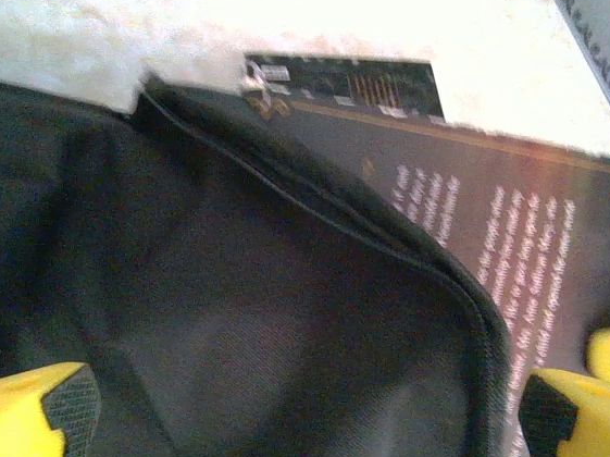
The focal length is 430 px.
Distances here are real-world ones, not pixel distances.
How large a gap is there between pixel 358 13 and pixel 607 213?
411 millimetres

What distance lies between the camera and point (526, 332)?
0.150 m

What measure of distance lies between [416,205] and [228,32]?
35.0cm

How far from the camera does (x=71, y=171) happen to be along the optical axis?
0.261 meters

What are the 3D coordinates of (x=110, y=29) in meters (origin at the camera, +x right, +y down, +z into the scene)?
(-0.180, -0.183, 0.393)

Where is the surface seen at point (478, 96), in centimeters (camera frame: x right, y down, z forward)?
(20.5, -15.6, 50.3)

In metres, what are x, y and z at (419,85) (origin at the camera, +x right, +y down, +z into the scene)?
(0.122, -0.153, 0.458)

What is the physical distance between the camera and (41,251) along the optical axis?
245 millimetres

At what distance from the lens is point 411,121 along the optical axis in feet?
0.529

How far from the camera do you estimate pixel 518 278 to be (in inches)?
5.95

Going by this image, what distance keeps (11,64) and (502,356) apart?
42.4 cm

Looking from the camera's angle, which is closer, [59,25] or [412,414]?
[412,414]

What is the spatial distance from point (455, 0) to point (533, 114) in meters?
0.173

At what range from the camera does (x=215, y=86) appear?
408 millimetres

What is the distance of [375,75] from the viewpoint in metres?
0.445

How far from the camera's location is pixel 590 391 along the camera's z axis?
3.08 inches

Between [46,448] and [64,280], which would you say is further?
[64,280]

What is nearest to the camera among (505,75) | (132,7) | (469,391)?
(469,391)

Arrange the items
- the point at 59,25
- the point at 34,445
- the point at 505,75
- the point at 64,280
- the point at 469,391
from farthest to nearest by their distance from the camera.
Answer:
1. the point at 505,75
2. the point at 59,25
3. the point at 64,280
4. the point at 469,391
5. the point at 34,445

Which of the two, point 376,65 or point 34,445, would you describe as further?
point 376,65

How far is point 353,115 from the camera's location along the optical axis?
0.163 m

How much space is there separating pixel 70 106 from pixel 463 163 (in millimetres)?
251

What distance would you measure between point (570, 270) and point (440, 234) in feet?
0.150
